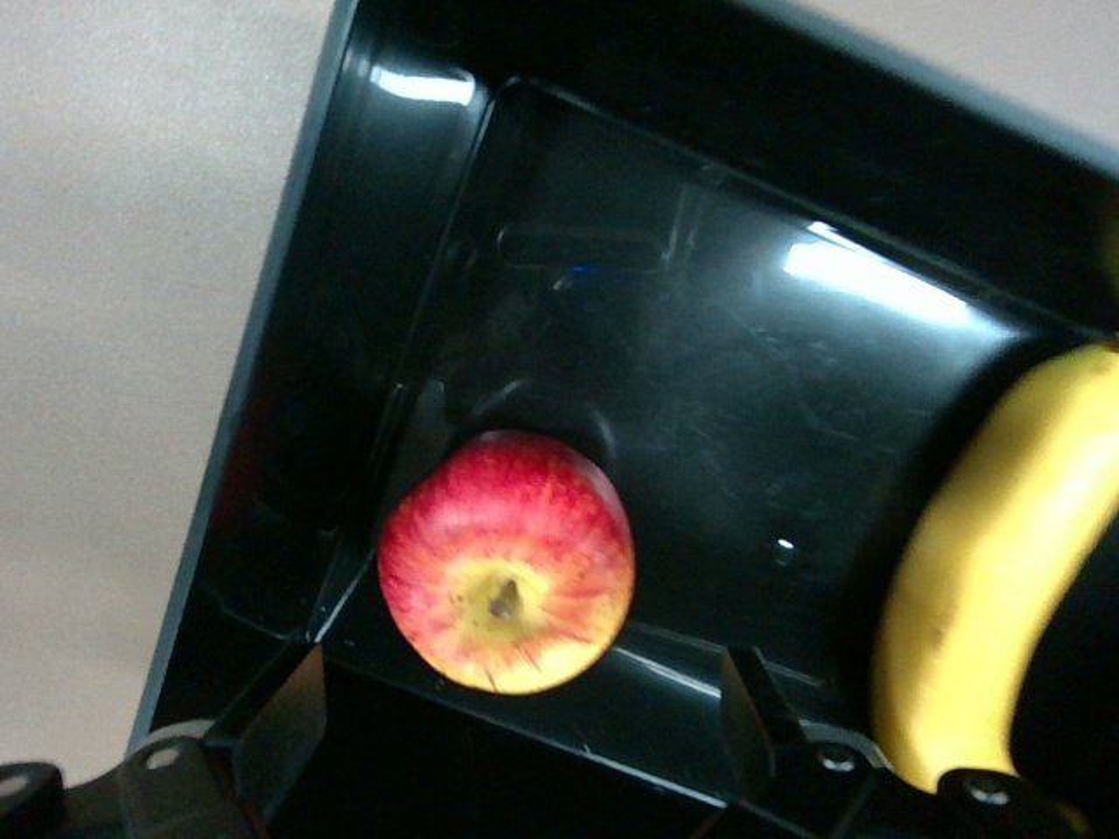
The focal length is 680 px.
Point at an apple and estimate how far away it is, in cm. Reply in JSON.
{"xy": [507, 572], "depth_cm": 17.8}
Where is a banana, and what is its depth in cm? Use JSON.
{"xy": [1004, 537], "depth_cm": 19.9}
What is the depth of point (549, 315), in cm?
22.6
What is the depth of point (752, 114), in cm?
16.2
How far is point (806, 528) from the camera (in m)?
0.241
